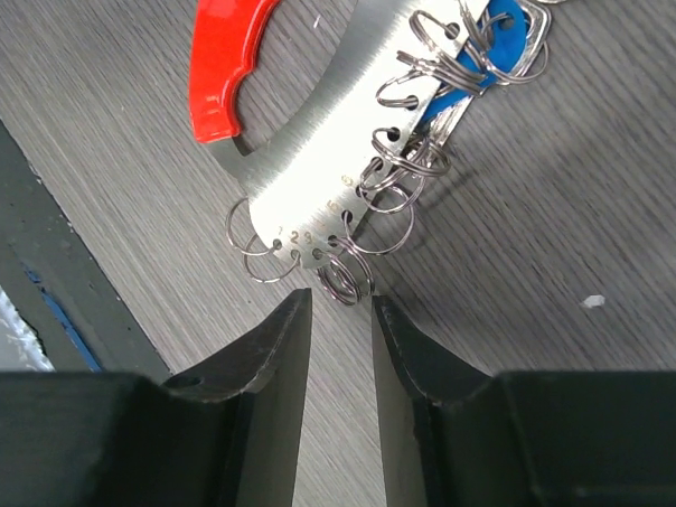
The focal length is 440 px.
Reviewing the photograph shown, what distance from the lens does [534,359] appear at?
130mm

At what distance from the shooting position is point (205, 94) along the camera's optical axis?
154 millimetres

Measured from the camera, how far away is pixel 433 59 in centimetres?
11.2

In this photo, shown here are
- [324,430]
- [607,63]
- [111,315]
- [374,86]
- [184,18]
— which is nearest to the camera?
[607,63]

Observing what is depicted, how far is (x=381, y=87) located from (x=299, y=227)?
0.054m

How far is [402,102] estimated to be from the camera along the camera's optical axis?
0.119 m

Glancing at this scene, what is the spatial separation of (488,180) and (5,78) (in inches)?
9.69

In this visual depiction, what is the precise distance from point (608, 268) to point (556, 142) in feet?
0.116

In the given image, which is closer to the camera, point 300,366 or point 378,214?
point 300,366

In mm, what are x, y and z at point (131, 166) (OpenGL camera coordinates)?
(-92, 39, -196)

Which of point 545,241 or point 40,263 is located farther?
point 40,263

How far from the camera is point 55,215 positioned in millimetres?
240

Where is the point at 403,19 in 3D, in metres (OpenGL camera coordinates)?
(0.017, 0.062, -0.115)

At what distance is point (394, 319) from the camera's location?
11.3 cm

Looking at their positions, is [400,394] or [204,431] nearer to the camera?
[204,431]

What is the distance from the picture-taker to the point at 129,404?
3.4cm

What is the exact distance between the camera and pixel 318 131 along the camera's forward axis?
0.138 m

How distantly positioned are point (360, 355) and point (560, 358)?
68 mm

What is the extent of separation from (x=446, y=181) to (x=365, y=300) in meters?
0.051

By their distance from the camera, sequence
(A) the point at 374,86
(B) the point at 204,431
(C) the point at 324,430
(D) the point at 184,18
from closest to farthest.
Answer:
(B) the point at 204,431 < (A) the point at 374,86 < (D) the point at 184,18 < (C) the point at 324,430

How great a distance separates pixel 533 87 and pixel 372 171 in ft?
0.158

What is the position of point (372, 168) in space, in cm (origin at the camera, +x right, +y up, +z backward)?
(1.0, 2.5, -13.1)

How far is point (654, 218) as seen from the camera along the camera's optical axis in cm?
10.4
